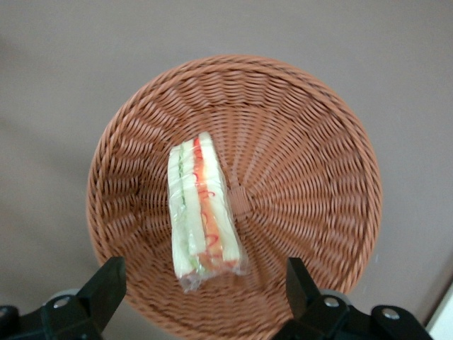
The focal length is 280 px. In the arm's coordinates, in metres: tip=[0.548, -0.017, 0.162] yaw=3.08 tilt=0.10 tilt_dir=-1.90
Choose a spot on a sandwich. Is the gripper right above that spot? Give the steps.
Sandwich: at (202, 210)
Spot straight below the gripper: (210, 241)
Error right in the picture ≈ -0.006 m
Error up in the picture ≈ 0.019 m
Picture right, in the arm's axes = (cos(yaw), sin(yaw)) = (cos(3.08), sin(3.08)) = (-0.998, 0.062)
Picture up, in the arm's axes = (-sin(yaw), cos(yaw)) = (-0.062, -0.998)
Move = error right * picture right + error up * picture up = -0.006 * (-0.998, 0.062) + 0.019 * (-0.062, -0.998) = (0.005, -0.019) m
New position = tip + move = (0.548, -0.017) + (0.005, -0.019) = (0.553, -0.036) m
Distance to move = sqrt(0.005^2 + (-0.019)^2) = 0.01965 m
Lined up (within 0.02 m)? 0.01965 < 0.02, so yes
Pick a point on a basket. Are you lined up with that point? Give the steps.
Basket: at (304, 141)
Spot straight below the gripper: (210, 241)
Error right in the picture ≈ 0.101 m
Error up in the picture ≈ 0.076 m
Picture right, in the arm's axes = (cos(yaw), sin(yaw)) = (cos(3.08), sin(3.08)) = (-0.998, 0.062)
Picture up, in the arm's axes = (-sin(yaw), cos(yaw)) = (-0.062, -0.998)
Move = error right * picture right + error up * picture up = 0.101 * (-0.998, 0.062) + 0.076 * (-0.062, -0.998) = (-0.106, -0.070) m
New position = tip + move = (0.548, -0.017) + (-0.106, -0.070) = (0.442, -0.087) m
Distance to move = sqrt((-0.106)^2 + (-0.070)^2) = 0.127 m
Lined up (within 0.02 m)? 0.127 >= 0.02, so no
